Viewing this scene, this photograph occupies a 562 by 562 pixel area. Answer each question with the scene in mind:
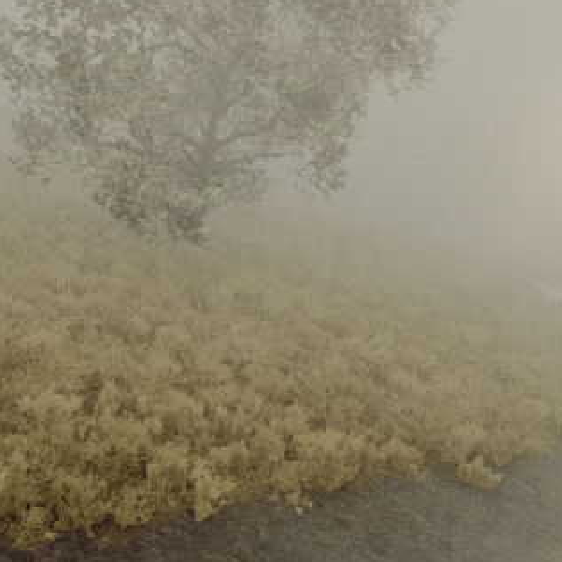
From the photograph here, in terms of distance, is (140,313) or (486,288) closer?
(140,313)

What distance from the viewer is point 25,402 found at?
6284 mm

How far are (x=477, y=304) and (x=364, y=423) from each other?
1319 centimetres

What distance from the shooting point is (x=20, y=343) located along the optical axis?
7.93m

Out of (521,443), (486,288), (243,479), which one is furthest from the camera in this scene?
(486,288)

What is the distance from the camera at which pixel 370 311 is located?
15789 mm

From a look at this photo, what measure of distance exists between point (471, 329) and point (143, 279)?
29.4 ft

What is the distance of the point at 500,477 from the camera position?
8.03 m

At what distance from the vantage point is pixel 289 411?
8393mm

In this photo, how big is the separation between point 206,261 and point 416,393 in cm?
779

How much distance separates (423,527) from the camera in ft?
22.5

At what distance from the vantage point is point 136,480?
21.1 ft

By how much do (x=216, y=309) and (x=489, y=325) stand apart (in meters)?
9.50

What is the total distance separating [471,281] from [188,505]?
74.3ft

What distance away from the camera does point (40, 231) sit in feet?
48.9

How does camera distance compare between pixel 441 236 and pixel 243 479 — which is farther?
pixel 441 236

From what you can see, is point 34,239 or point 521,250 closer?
point 34,239

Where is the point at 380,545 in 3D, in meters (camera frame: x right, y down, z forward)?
(1.12, 2.91, 6.34)

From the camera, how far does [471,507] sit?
7553 millimetres

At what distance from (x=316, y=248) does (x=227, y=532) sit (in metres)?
18.0

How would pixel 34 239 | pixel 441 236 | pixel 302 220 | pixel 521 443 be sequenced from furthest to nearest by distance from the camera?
pixel 441 236, pixel 302 220, pixel 34 239, pixel 521 443

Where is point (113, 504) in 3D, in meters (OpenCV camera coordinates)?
(-1.68, 2.26, 5.97)
